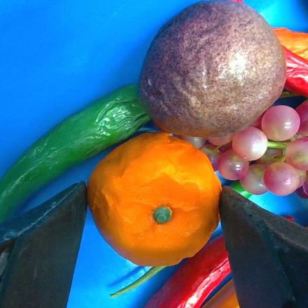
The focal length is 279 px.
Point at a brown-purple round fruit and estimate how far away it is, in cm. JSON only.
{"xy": [213, 67], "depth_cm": 9.1}
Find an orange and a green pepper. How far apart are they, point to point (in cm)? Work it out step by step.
Orange: pixel (152, 199), depth ≈ 12.3 cm
Green pepper: pixel (62, 151), depth ≈ 14.7 cm
Gap in the image plane ≈ 5.3 cm
Depth gap = 14.7 − 12.3 = 2.4 cm
Straight-line distance = √(gap in the image plane² + depth gap²) = √(5.3² + 2.4²) = 5.8 cm
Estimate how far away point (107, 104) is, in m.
0.15
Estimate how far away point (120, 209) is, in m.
0.12
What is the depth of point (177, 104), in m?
0.10
